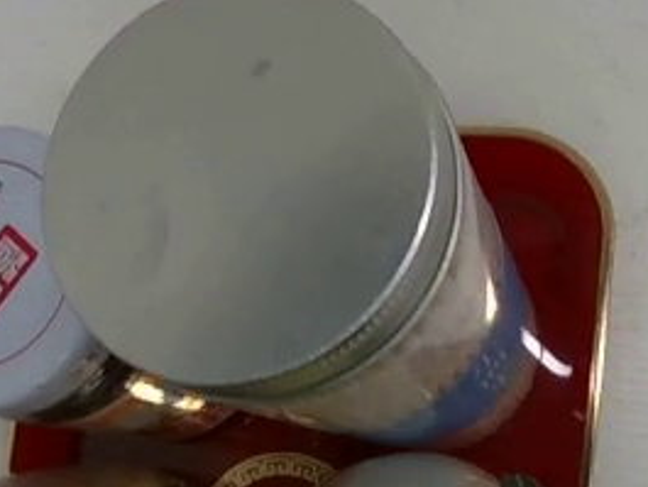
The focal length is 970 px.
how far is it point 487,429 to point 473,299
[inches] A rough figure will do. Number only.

4

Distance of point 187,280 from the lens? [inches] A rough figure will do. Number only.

5

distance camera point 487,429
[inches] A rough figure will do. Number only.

9

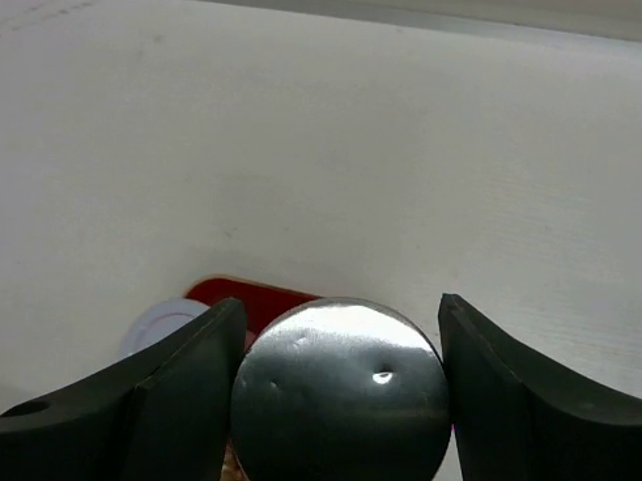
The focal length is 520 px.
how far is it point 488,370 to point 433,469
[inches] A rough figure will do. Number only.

2

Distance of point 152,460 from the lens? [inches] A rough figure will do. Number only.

3

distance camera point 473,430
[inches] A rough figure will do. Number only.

4

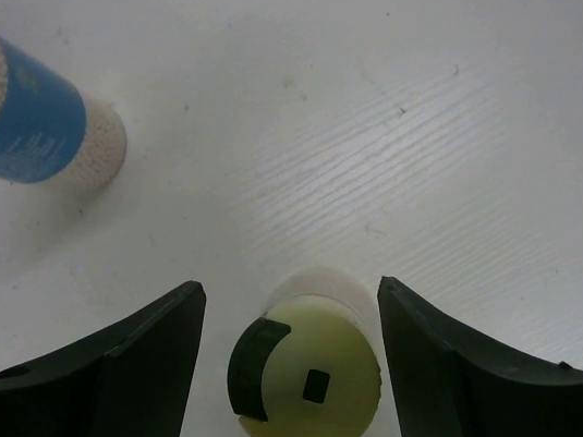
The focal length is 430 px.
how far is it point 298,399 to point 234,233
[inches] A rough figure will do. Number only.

5

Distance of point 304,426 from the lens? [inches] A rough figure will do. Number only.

5

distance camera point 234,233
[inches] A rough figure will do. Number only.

10

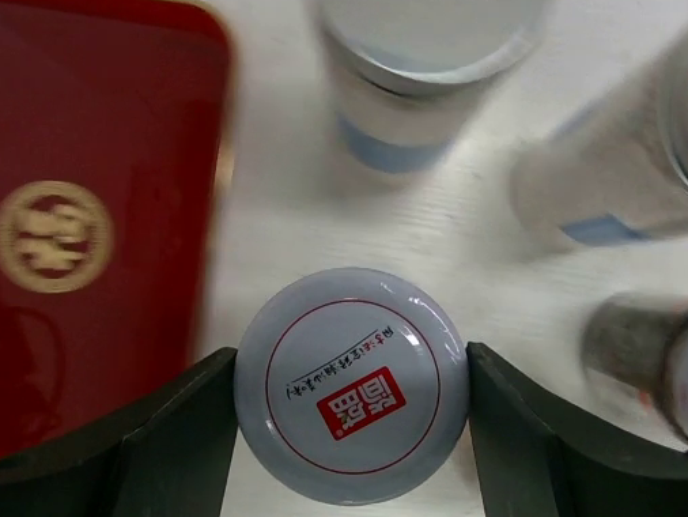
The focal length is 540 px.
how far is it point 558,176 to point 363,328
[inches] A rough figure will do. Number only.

5

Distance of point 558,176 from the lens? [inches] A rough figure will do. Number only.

8

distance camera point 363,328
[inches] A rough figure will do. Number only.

5

